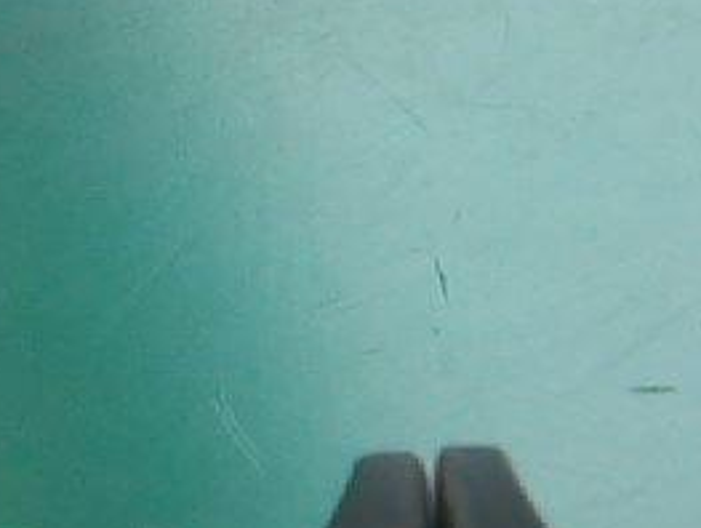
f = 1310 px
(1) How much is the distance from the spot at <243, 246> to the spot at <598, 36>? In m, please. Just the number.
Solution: 0.100
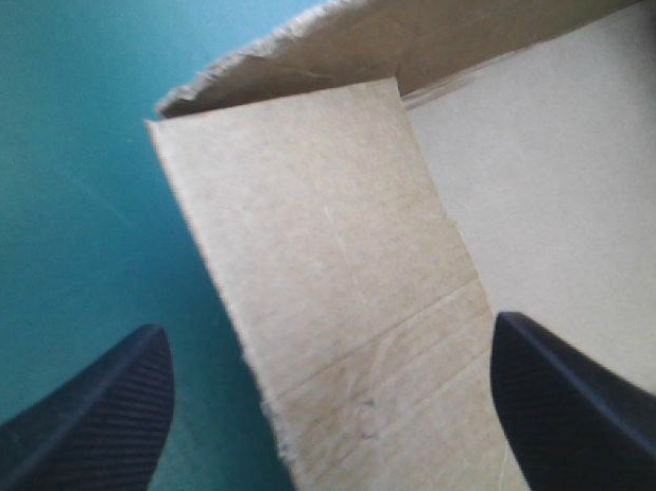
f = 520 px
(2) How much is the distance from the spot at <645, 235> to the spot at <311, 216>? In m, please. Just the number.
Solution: 0.178
